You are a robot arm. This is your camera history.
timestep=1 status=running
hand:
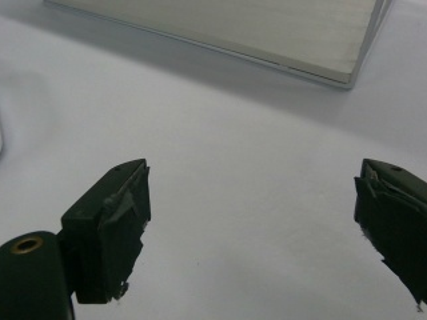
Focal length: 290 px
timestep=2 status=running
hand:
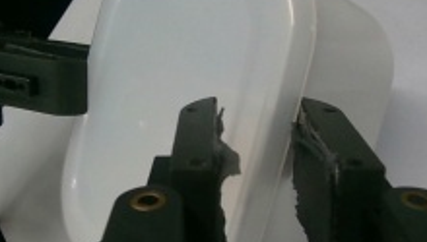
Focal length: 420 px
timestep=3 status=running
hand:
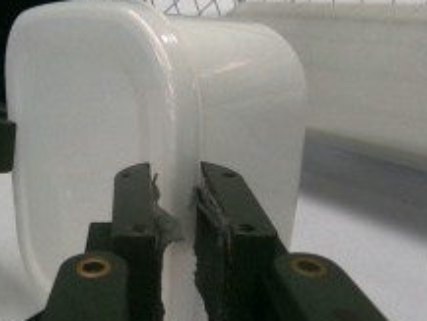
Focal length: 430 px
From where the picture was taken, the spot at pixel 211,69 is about 5.6 inches away.
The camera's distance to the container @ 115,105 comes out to 5.6 inches.
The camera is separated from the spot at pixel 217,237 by 3.3 inches.
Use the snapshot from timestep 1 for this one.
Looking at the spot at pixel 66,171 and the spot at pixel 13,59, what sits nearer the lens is the spot at pixel 66,171.
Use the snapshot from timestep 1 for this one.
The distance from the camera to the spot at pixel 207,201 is 7.7 inches.
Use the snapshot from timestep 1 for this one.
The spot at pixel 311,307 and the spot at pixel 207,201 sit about 3.4 inches from each other.
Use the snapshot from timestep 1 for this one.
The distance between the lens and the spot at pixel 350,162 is 7.7 inches.
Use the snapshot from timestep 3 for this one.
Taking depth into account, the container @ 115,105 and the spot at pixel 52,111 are 1.6 inches apart.
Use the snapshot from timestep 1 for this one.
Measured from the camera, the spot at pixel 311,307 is 6.0 inches away.
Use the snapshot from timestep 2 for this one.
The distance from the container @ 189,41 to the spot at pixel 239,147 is 2.1 inches.
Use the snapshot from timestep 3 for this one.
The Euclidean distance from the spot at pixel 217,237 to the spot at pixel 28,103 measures 5.0 inches.
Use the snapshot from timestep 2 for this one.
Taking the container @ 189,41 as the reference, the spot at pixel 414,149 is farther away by 0.8 inches.
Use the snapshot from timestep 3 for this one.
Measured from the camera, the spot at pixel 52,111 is 6.6 inches away.
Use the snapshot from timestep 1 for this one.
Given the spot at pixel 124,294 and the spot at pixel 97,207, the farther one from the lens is the spot at pixel 124,294.
